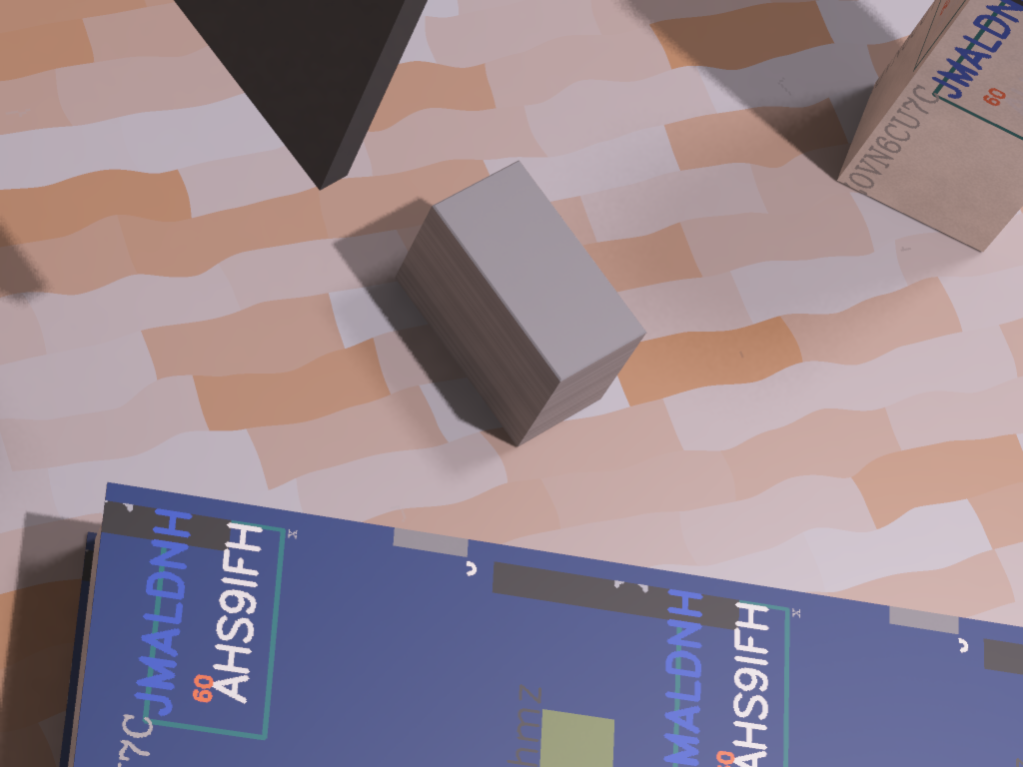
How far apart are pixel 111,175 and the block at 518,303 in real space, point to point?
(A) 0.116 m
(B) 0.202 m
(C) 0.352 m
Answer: A
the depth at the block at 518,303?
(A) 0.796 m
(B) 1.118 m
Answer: A
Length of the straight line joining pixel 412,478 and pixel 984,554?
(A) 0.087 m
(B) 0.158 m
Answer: B
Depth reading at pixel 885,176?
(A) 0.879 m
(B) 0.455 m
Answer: A
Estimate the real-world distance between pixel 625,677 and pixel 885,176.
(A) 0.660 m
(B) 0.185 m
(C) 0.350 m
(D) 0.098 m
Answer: B
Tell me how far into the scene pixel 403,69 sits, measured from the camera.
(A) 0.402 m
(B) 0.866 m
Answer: B
